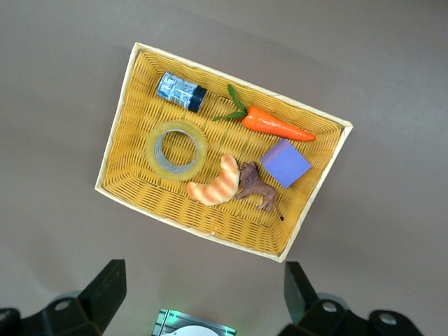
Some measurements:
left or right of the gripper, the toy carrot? right
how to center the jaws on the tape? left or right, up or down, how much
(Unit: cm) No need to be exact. left by 8cm, up by 1cm
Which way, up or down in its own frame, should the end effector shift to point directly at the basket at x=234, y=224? down
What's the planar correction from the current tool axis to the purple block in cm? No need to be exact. right by 12cm, up by 3cm
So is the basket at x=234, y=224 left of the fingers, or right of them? right
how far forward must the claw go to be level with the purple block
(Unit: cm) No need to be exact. 32cm
